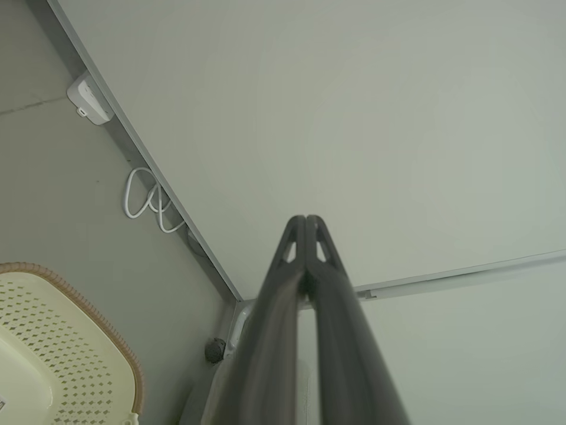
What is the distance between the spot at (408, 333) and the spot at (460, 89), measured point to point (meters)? Around 0.808 meters, point to point.
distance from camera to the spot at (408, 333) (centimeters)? It's about 97.3 centimeters away.
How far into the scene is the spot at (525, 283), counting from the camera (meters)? Roughly 0.777 meters from the viewpoint.
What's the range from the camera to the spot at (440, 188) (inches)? Close to 26.1 inches.
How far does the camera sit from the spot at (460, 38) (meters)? That's 0.490 meters.
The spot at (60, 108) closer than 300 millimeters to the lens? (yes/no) no
